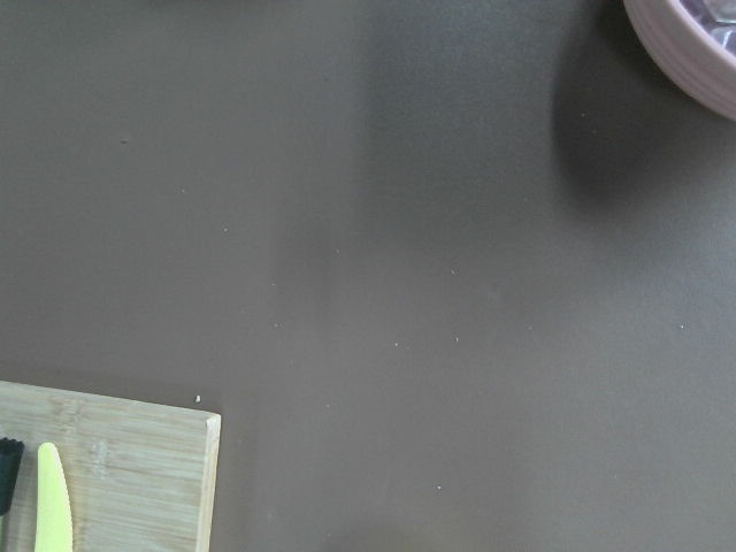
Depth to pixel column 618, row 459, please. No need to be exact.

Approximately 0.27 meters.

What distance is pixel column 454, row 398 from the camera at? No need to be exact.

Approximately 0.28 meters.

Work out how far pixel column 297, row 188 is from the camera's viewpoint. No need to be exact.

Approximately 0.30 meters.

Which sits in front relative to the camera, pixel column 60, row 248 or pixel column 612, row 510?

Pixel column 612, row 510.

